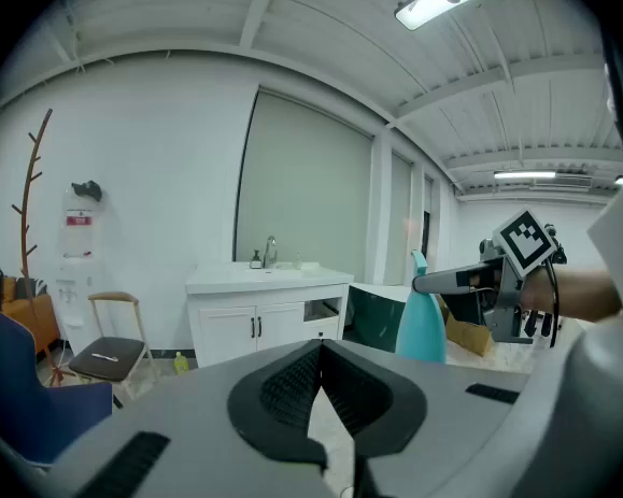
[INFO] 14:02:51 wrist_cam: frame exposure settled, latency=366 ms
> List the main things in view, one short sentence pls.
There's a white sink cabinet with a faucet, a wooden chair, a blue chair, a coat rack, a water dispenser, a teal spray bottle and a gripper with a square marker on it.
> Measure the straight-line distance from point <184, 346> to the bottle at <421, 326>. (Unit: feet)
5.2
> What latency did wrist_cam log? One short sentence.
The wrist_cam latency was logged as 366 ms.
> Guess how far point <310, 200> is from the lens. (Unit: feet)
5.4
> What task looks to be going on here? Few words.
Handling a teal spray bottle
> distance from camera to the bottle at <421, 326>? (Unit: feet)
0.6
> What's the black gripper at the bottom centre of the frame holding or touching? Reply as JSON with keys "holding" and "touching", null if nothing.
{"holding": null, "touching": null}
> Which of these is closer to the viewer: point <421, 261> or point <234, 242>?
point <421, 261>
